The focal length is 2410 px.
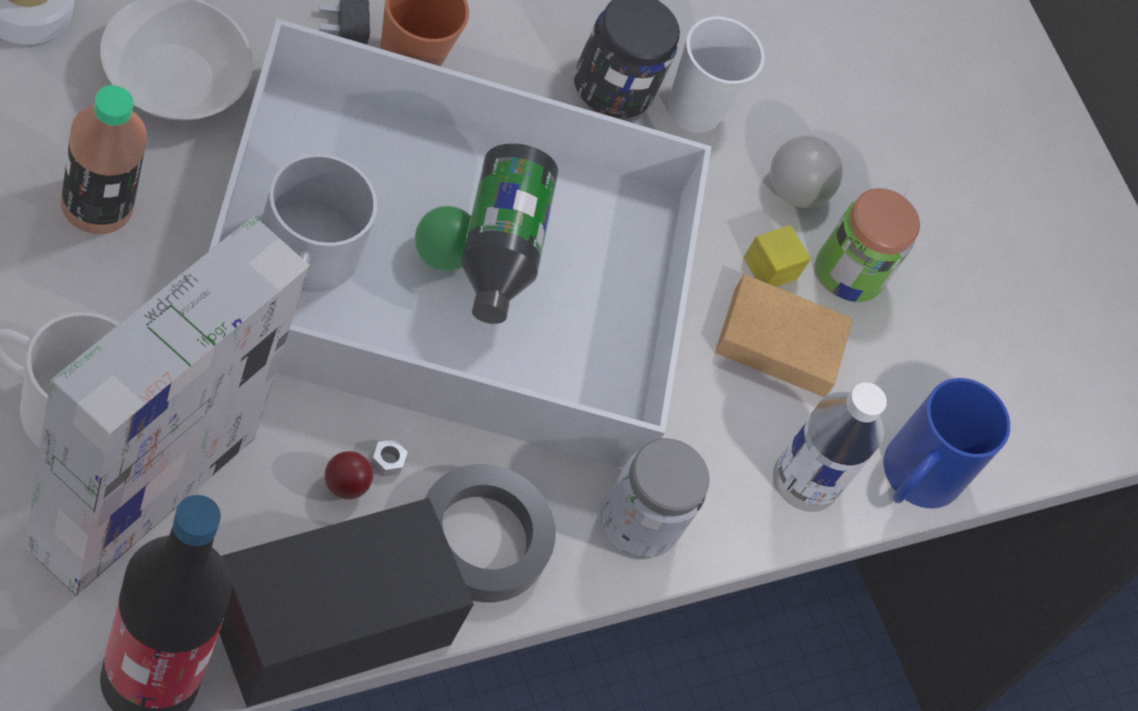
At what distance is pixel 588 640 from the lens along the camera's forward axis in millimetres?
2864

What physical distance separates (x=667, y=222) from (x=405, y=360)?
339 millimetres

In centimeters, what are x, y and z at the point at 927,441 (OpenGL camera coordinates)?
(30.4, -7.3, -204.3)

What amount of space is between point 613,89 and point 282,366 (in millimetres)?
420

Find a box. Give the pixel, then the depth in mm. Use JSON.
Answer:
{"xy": [341, 601], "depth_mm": 1835}

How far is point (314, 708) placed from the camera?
107.64 inches

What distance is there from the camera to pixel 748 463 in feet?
6.854

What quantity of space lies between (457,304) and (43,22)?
433mm

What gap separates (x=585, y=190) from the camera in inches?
85.88

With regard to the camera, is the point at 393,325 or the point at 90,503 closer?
the point at 90,503

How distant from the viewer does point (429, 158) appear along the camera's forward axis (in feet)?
7.069

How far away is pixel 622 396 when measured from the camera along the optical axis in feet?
6.843

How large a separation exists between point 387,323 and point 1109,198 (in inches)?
29.42

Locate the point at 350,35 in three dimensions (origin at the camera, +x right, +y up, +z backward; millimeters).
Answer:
(-198, 290, -2182)

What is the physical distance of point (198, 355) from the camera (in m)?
1.683

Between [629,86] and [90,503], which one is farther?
[629,86]

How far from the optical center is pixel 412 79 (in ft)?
6.989

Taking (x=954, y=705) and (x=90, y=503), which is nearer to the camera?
(x=90, y=503)

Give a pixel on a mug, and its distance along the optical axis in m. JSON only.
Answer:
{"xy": [933, 460], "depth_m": 2.033}
